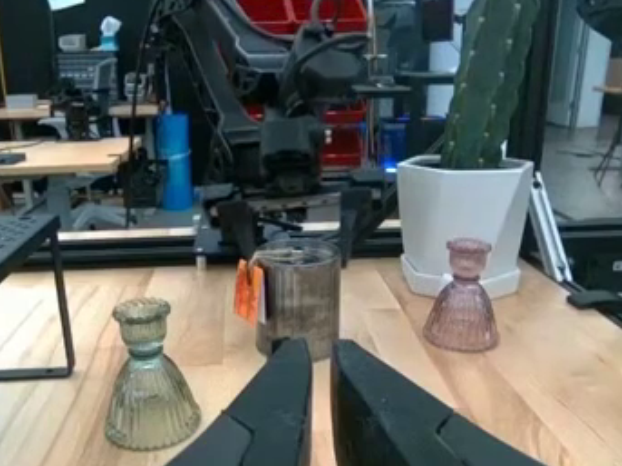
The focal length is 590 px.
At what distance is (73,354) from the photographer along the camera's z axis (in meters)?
0.487

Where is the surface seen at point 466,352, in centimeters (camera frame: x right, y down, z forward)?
(13.8, 10.7, 52.9)

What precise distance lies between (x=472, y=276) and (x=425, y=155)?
214 millimetres

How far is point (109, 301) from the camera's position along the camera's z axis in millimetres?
642

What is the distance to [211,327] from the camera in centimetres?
57.8

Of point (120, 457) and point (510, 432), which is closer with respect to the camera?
point (120, 457)

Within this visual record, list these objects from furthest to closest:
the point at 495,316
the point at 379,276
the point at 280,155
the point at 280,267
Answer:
the point at 379,276 → the point at 495,316 → the point at 280,155 → the point at 280,267

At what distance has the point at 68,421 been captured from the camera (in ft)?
1.367

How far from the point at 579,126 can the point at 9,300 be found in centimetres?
433.2

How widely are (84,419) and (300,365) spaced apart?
1.269 feet

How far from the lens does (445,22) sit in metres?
4.574

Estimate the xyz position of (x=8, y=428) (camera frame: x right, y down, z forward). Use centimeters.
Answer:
(-22.2, 14.3, 40.6)

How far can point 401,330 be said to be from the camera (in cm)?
57.0

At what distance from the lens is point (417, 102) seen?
387.0cm

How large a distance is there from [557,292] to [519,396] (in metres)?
0.247

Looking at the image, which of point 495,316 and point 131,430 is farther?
point 495,316

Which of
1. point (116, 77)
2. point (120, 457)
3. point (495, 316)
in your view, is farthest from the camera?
point (116, 77)

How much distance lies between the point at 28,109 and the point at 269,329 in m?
4.400

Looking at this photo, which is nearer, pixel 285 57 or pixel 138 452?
pixel 138 452

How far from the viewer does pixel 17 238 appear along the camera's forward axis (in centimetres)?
39.0

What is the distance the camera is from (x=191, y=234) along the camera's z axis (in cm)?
82.6

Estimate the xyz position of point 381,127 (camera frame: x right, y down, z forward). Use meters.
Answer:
(0.524, -0.792, 4.561)

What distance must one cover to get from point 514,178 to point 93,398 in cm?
44.7
